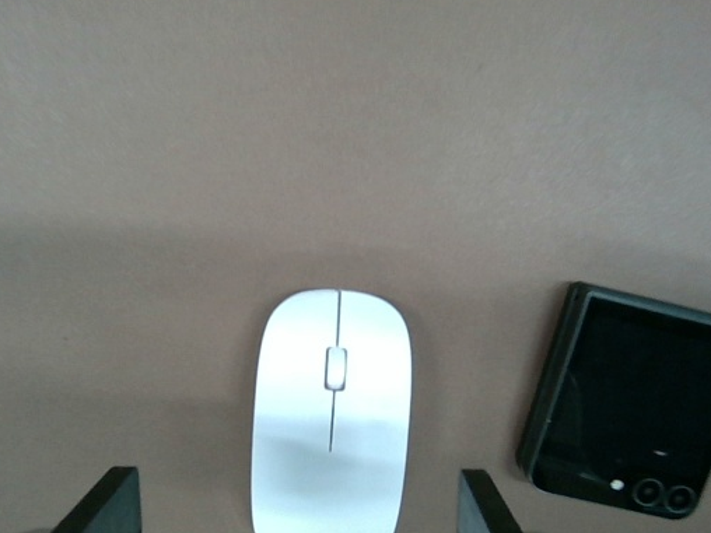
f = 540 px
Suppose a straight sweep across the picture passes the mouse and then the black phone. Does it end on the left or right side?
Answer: Right.
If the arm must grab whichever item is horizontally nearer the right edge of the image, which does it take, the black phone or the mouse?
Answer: The black phone.
